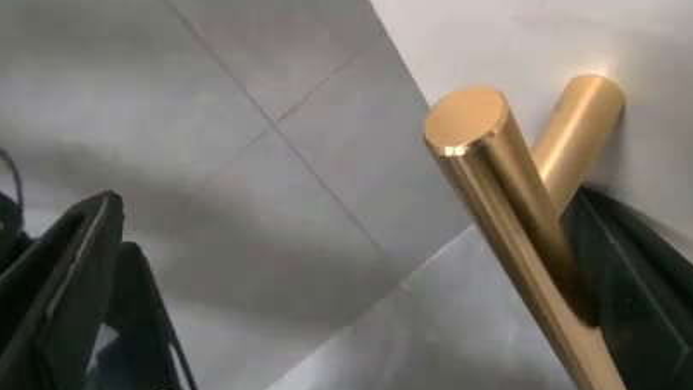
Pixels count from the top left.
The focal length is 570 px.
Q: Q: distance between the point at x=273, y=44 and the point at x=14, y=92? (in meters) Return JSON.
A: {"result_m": 0.269}
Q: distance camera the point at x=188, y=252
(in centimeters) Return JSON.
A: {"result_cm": 73.9}
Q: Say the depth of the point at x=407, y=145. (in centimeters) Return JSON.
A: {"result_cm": 75.2}
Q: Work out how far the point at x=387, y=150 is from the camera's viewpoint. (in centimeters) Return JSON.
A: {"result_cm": 74.6}
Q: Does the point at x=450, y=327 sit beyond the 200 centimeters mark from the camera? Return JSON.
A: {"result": false}
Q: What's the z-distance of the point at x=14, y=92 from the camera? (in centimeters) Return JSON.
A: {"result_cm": 55.0}
